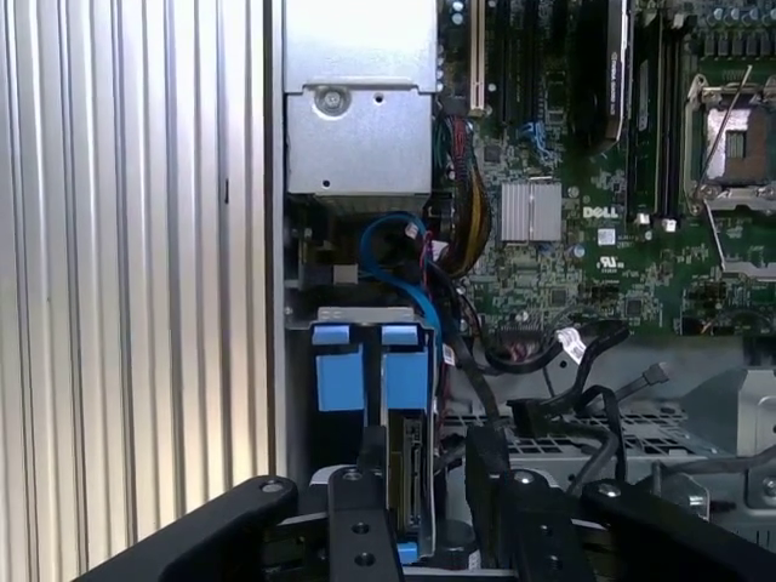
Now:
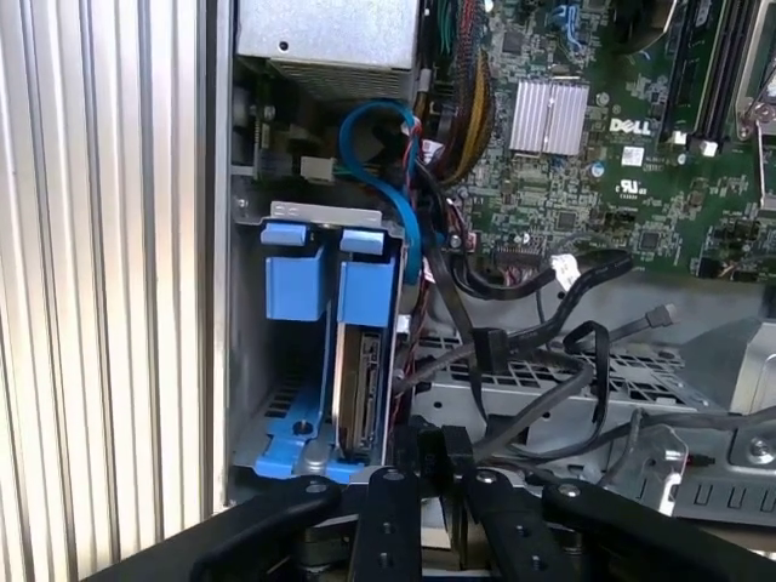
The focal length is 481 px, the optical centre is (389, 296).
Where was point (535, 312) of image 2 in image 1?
[543, 382]
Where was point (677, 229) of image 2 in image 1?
[656, 295]
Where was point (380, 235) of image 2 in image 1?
[414, 328]
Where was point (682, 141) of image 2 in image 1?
[646, 221]
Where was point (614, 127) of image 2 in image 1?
[586, 214]
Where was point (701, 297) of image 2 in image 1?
[688, 353]
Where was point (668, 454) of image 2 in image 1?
[692, 499]
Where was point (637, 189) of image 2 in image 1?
[615, 264]
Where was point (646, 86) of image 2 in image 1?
[608, 179]
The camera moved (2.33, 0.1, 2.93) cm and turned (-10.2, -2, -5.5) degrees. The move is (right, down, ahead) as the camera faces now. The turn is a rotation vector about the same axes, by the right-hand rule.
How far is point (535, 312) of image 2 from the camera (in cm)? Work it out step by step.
Match in image 1: (543, 382)
Lens distortion: small
Without the rotation = (543, 382) rotated by (10.2, 2, 5.5) degrees = (554, 311)
Shift in x = 554 - 535 = 19 px
Pixels from centre = 554 - 389 = 165 px
Depth = (focal length * move right - pixels from centre * move ahead) / shift = (481 * 2.33 - 165 * 2.93) / 19 = (1120.73 - 483.45) / 19 = 637.28 / 19 = 33.5 cm
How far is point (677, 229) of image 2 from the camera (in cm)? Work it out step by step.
Match in image 1: (656, 295)
Lens distortion: small
Without the rotation = (656, 295) rotated by (10.2, 2, 5.5) degrees = (685, 235)
Shift in x = 685 - 677 = 8 px, too small to triangulate
Estimated depth: about 31.8 cm
